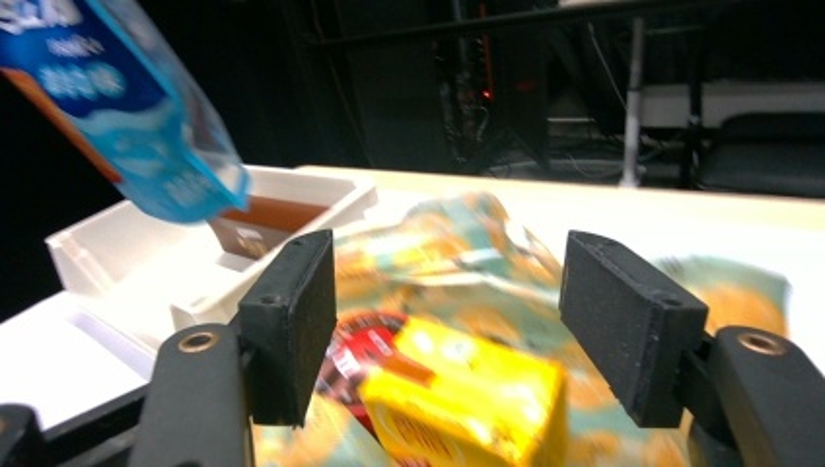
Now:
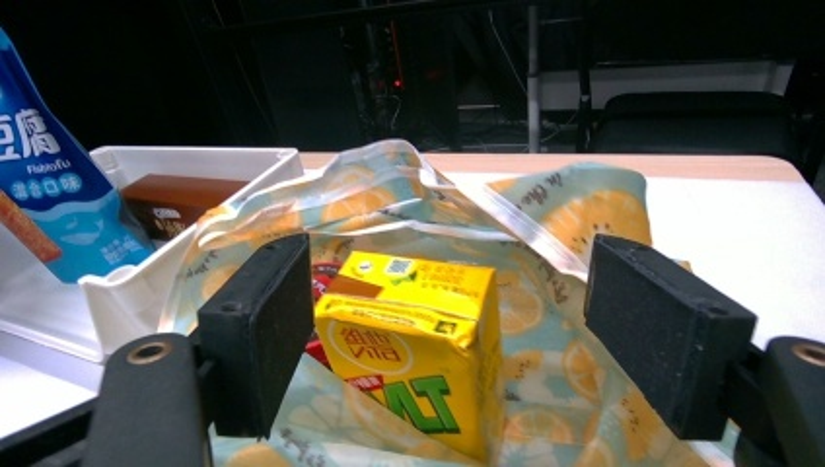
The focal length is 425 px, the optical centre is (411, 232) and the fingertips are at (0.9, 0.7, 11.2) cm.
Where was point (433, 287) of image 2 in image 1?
[493, 381]
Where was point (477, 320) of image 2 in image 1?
[537, 432]
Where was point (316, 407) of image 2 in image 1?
out of view
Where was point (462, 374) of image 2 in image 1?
out of view
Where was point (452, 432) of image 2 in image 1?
out of view
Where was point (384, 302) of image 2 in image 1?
[438, 395]
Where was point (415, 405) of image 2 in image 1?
out of view
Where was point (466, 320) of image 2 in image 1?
[524, 431]
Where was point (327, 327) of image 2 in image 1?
[377, 409]
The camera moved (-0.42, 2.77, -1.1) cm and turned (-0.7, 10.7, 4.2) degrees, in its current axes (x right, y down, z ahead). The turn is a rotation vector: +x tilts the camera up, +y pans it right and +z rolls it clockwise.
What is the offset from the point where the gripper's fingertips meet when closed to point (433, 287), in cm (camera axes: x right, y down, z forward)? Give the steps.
In image 1: (493, 381)
Lens distortion: small
With the camera's turn undone = (493, 381) rotated by (0.7, -10.7, -4.2) degrees = (423, 369)
Shift in y = 369 - 287 = 82 px
Pixels from centre = 369 - 232 = 137 px
Depth = (focal length × move down - pixels from centre × move ahead) / shift = (425 × 2.77 - 137 × (-1.1)) / 82 = (1177.25 - (-150.7)) / 82 = 1327.95 / 82 = 16.2 cm
Right of the camera = (x - centre x) × depth / focal length = (433 - 411) × 16.2 / 425 = 0.8 cm
Down from the camera = (y - centre y) × depth / focal length = (287 - 232) × 16.2 / 425 = 2.1 cm
From the fingertips = (right, down, depth) - fingertips = (0.8, 2.1, 16.2) - (0.9, 0.7, 11.2) = (-0.1, 1.4, 5.0) cm
Between the fingers? no
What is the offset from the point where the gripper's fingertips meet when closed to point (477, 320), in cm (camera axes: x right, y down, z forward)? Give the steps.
In image 1: (537, 432)
Lens distortion: small
With the camera's turn undone = (537, 432) rotated by (0.7, -10.7, -4.2) degrees = (467, 412)
Shift in y = 412 - 320 = 92 px
Pixels from centre = 412 - 232 = 180 px
Depth = (focal length × move down - pixels from centre × move ahead) / shift = (425 × 2.77 - 180 × (-1.1)) / 92 = (1177.25 - (-198)) / 92 = 1375.25 / 92 = 14.9 cm
Right of the camera = (x - centre x) × depth / focal length = (477 - 411) × 14.9 / 425 = 2.3 cm
Down from the camera = (y - centre y) × depth / focal length = (320 - 232) × 14.9 / 425 = 3.1 cm
From the fingertips = (right, down, depth) - fingertips = (2.3, 3.1, 14.9) - (0.9, 0.7, 11.2) = (1.4, 2.4, 3.7) cm
Between the fingers? no
